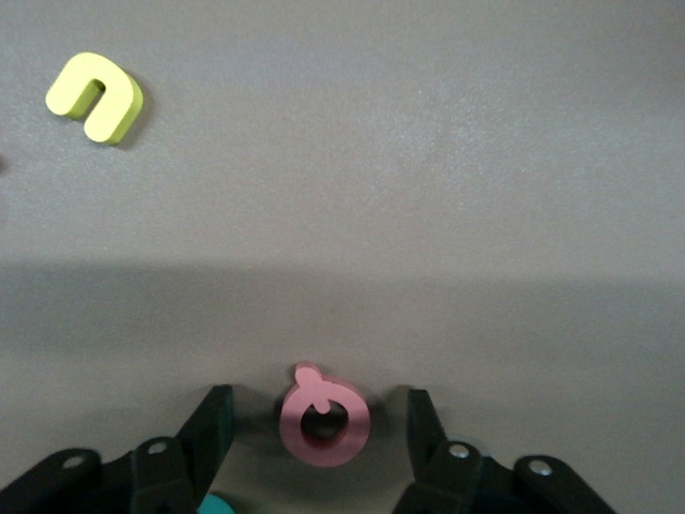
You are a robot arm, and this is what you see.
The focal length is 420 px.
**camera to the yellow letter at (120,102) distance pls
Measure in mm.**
The depth of the yellow letter at (120,102) is 131 millimetres.

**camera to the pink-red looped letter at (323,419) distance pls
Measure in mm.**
The depth of the pink-red looped letter at (323,419) is 152 millimetres.

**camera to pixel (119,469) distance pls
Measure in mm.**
The depth of pixel (119,469) is 109 millimetres.

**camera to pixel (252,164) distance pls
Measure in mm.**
The depth of pixel (252,164) is 142 millimetres.

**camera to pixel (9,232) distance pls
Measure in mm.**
The depth of pixel (9,232) is 140 millimetres.

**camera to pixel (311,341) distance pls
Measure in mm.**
The depth of pixel (311,341) is 150 millimetres.

